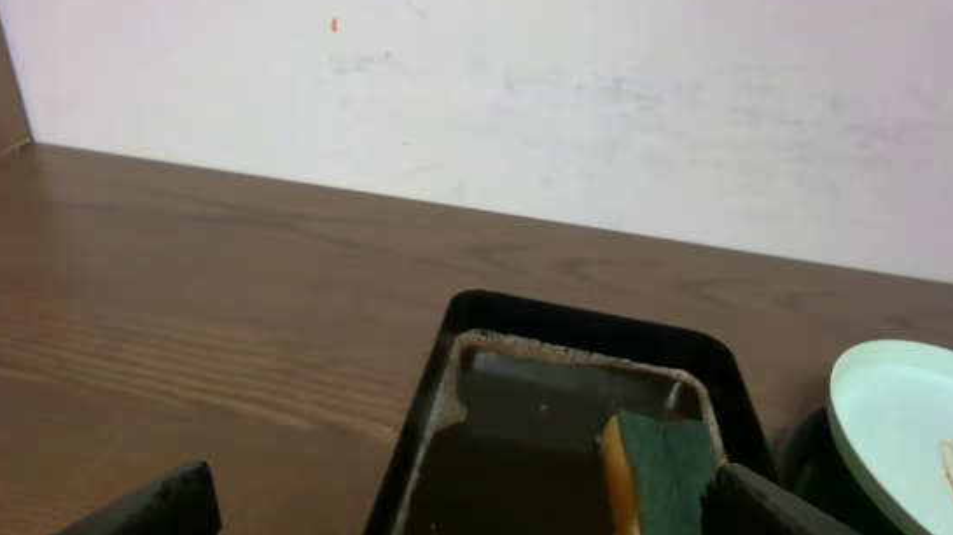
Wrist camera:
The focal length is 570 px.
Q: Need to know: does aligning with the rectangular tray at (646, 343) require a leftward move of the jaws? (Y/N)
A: N
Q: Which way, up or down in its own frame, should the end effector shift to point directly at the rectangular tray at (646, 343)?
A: down
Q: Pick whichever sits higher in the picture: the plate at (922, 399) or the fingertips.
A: the plate at (922, 399)
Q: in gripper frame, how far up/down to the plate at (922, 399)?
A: down by 14.9 centimeters
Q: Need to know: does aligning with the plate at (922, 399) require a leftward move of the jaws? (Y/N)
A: N
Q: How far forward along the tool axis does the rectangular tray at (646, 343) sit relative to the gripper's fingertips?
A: 25.6 centimeters
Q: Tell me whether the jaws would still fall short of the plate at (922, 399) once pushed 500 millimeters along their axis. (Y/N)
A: N
